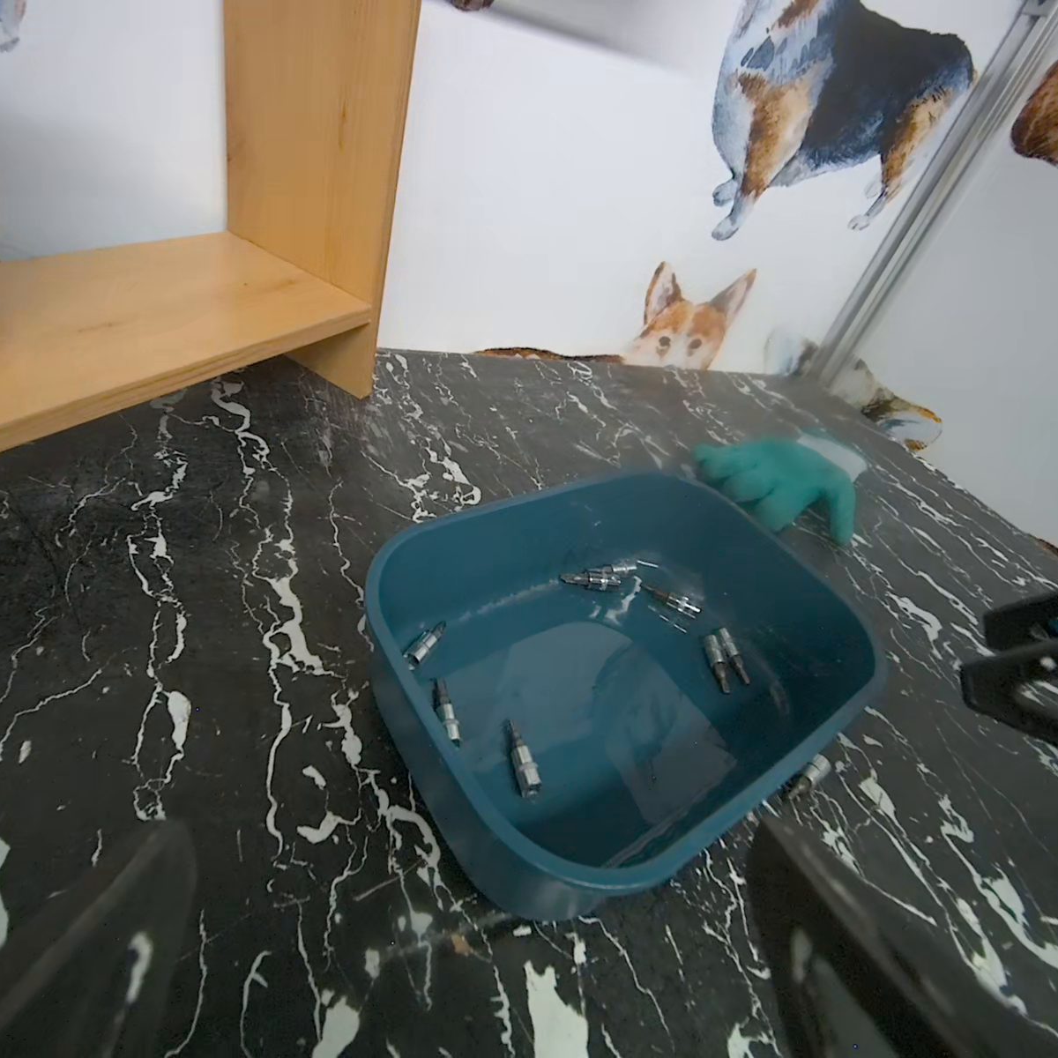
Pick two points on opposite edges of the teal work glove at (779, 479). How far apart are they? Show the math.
Real span ≈ 13.8 cm
Opposite edges: (697, 461), (854, 496)
Span in the image = √((854 - 697)² + (496 - 461)²) = 161 px
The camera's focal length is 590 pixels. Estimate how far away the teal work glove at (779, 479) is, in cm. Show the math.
Depth = focal length × real span / span in the image = 590 × 13.8 / 161 = 50.6 cm
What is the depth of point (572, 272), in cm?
60.9
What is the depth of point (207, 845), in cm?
22.1
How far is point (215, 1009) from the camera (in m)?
0.188
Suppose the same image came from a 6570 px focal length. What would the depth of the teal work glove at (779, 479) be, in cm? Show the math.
Depth = focal length × real span / span in the image = 6570 × 13.8 / 161 = 563.1 cm
